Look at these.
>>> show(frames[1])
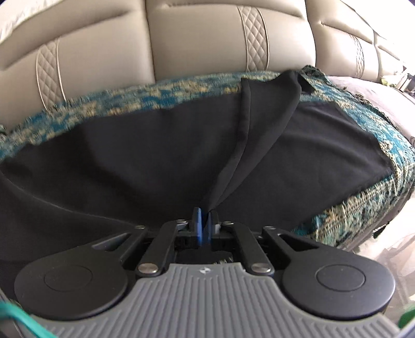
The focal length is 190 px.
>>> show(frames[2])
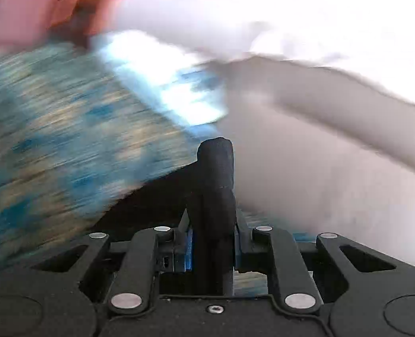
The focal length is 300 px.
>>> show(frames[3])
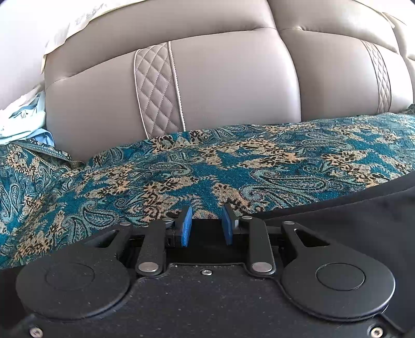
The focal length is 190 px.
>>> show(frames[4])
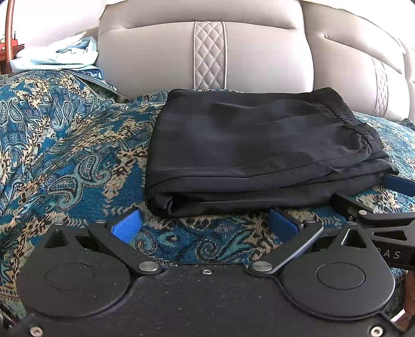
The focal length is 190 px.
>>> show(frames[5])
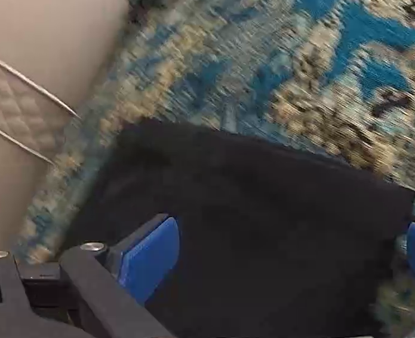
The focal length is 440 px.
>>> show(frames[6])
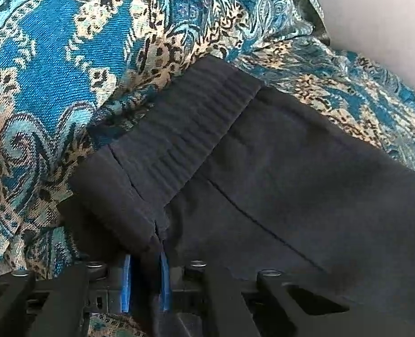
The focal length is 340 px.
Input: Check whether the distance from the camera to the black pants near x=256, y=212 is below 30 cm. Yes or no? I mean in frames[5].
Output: Yes.
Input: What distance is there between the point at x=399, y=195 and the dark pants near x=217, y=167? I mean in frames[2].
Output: 52.3 cm.
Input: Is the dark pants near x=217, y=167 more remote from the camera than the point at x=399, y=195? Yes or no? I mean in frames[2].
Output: No.
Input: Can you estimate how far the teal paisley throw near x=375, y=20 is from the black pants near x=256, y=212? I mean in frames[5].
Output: 11.7 cm.
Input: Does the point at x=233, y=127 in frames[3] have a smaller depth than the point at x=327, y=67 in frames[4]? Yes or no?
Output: Yes.
